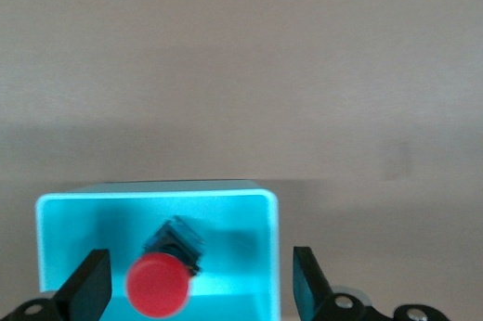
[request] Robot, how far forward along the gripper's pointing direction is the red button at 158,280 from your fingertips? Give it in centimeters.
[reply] 4 centimeters.
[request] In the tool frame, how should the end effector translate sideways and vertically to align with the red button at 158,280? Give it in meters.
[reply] Left 0.03 meters, down 0.03 meters.
